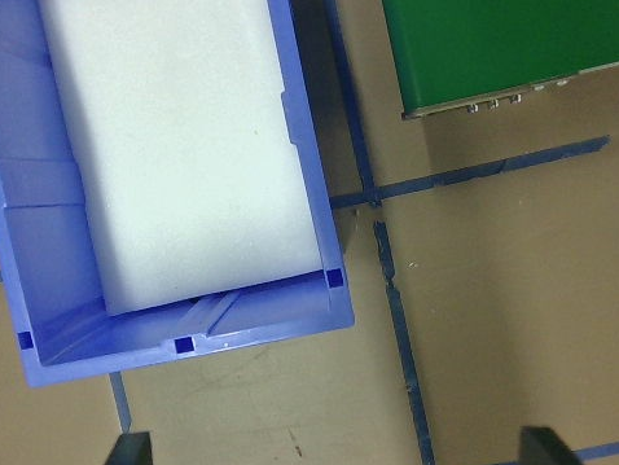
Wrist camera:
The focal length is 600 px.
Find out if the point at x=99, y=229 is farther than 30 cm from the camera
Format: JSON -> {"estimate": true}
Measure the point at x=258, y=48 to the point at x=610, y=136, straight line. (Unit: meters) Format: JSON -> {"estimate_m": 0.271}
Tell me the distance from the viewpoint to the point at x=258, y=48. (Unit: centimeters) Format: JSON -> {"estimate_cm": 43.2}
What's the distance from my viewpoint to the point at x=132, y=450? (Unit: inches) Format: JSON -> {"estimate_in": 5.1}
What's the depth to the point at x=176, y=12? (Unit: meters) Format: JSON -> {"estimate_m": 0.433}
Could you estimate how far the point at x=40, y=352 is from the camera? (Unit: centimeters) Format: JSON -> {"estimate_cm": 35.4}
